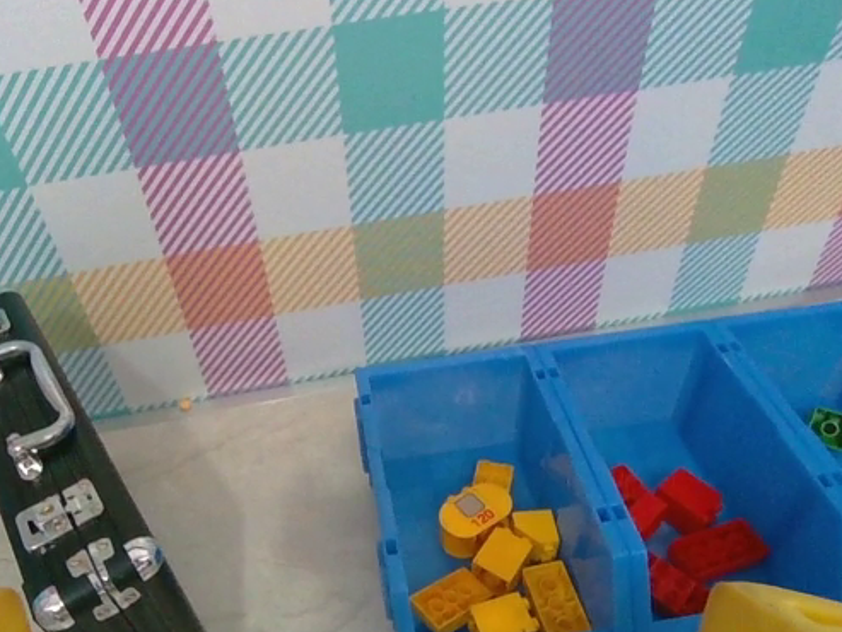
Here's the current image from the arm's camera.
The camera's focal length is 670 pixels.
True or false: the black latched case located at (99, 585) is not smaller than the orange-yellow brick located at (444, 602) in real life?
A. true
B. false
A.
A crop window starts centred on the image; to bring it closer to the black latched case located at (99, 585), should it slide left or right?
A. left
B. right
A.
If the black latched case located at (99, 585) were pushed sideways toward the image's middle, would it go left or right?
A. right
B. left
A.
